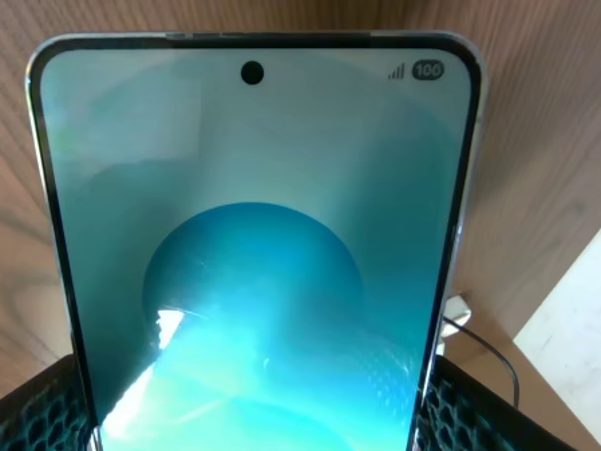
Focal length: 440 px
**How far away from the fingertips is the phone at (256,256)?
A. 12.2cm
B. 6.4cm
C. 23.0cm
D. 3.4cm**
D

